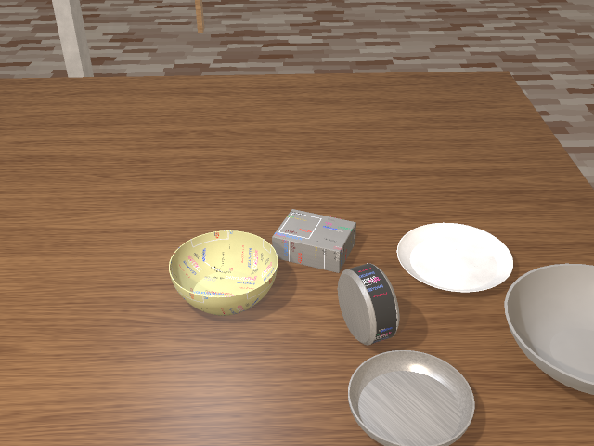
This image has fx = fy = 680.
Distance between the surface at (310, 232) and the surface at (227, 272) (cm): 11.7 cm
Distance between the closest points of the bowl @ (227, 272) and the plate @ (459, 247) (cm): 15.8 cm
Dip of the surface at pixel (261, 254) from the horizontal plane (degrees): 68 degrees
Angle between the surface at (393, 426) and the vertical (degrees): 90 degrees
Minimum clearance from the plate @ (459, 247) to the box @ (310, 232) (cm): 5.8 cm
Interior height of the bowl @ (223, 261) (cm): 4.6 cm
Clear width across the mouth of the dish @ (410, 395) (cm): 11.9 cm
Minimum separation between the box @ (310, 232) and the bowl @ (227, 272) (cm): 2.8 cm
